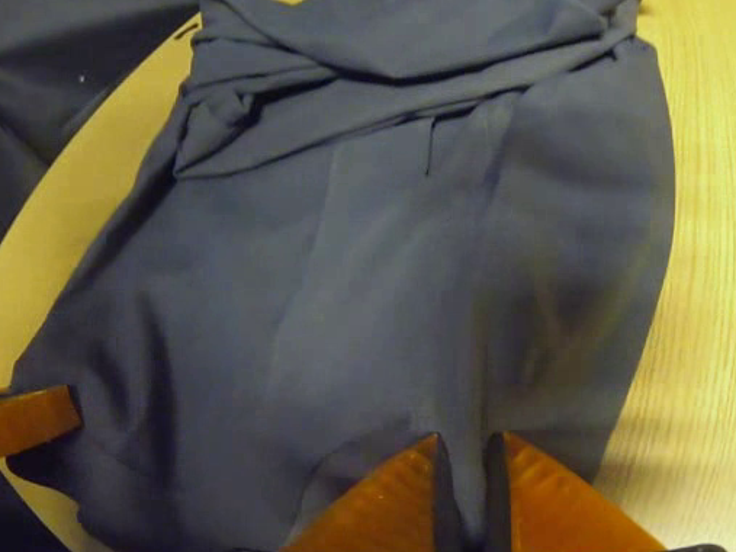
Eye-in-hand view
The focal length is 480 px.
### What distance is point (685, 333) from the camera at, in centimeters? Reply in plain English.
It's 17.0 cm away.

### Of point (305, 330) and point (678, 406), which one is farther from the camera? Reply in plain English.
Point (305, 330) is further away.

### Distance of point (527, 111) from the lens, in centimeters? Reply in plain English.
I'd say 24.4 cm.

